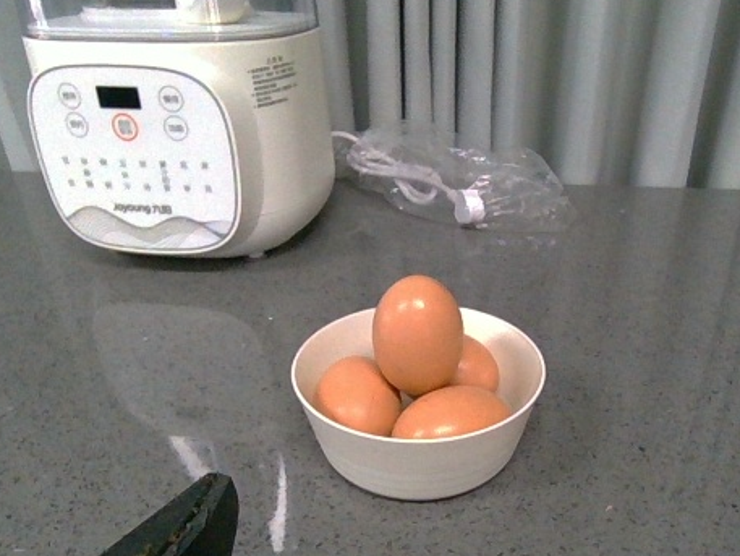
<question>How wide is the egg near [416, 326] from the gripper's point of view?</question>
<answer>roughly 4.0 cm</answer>
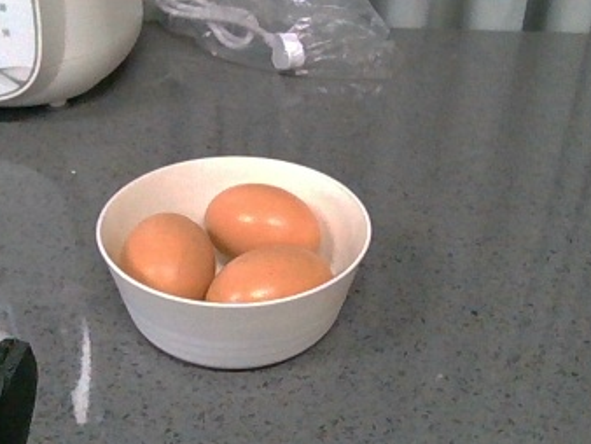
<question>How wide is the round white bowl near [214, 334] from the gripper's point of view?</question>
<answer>roughly 10.8 cm</answer>
